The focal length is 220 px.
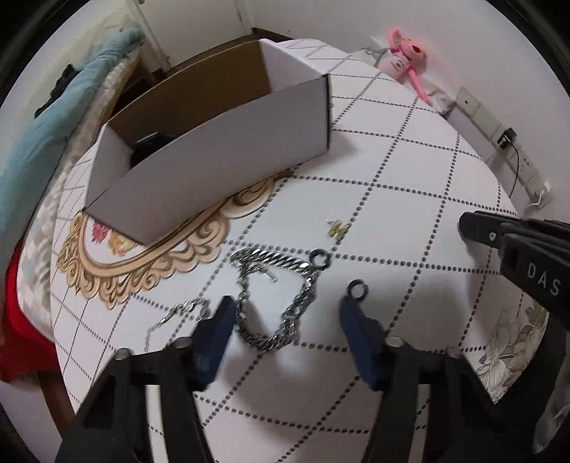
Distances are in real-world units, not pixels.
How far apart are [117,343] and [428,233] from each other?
0.881 ft

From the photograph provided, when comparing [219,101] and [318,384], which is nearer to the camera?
[318,384]

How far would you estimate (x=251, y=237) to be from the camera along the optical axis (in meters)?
0.15

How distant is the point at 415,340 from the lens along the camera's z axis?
110 mm

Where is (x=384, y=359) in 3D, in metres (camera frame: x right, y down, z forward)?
(0.037, 0.045, 0.069)

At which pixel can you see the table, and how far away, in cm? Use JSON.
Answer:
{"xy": [410, 185], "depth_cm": 14.6}

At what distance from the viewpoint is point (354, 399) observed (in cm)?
10.4

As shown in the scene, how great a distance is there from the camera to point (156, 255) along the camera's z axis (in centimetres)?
15.6

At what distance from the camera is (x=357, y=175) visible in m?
0.15

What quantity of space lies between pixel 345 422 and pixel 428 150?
222 mm

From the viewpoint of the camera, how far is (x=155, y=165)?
0.10 metres

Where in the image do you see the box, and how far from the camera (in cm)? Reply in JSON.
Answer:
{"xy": [214, 171], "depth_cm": 13.3}

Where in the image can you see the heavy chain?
[278,296]

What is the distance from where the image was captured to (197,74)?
150 mm

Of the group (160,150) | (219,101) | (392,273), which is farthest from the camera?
(219,101)

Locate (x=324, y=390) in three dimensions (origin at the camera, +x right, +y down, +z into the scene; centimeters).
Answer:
(2.3, 9.0, 10.9)

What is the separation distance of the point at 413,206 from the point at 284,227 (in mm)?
96

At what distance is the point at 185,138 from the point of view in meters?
0.10

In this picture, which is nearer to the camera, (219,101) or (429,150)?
(429,150)

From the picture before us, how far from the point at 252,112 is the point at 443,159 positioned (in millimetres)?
166
